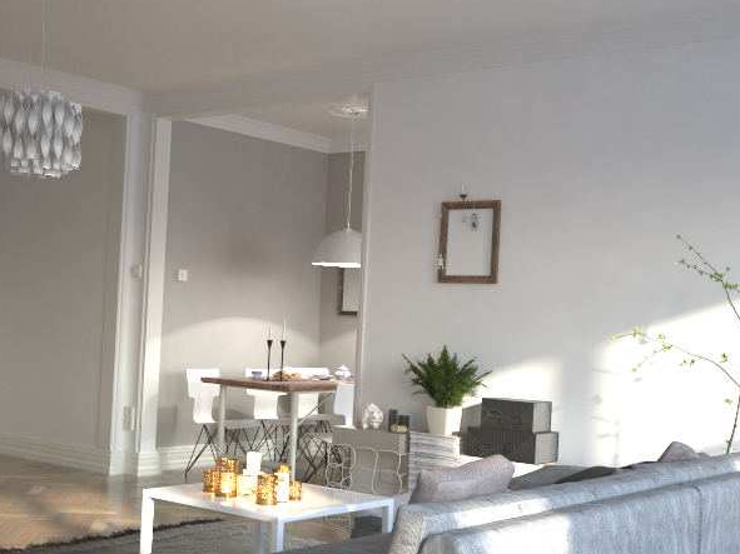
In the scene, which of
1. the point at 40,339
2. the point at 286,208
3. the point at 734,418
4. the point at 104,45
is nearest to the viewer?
the point at 734,418

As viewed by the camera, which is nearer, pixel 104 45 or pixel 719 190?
pixel 719 190

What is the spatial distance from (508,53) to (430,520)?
4.01 meters

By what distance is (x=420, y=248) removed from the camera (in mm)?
6561

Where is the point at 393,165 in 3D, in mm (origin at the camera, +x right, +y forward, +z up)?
(142, 6719, 670)

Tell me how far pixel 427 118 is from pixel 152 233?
250 centimetres

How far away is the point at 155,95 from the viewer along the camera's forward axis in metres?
8.01

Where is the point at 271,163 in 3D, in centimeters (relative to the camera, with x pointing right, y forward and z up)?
(-83, 927, 95)

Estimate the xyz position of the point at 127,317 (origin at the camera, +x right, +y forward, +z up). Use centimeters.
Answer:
(-178, 807, -29)

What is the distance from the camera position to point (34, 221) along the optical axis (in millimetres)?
8713

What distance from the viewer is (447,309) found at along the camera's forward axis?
6416mm

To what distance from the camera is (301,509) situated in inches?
158

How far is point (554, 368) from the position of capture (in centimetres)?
597

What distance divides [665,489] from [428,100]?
347 centimetres

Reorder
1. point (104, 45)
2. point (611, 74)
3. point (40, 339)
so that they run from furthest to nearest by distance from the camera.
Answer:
point (40, 339) → point (104, 45) → point (611, 74)

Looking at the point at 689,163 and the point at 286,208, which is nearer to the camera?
the point at 689,163

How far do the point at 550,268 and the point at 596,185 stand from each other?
0.50 meters

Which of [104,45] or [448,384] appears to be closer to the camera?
[448,384]

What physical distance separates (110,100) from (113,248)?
1061 mm

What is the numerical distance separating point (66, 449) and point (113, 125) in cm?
245

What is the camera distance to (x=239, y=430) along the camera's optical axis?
355 inches

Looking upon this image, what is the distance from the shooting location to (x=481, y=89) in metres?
6.37

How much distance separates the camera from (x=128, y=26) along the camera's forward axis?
624cm
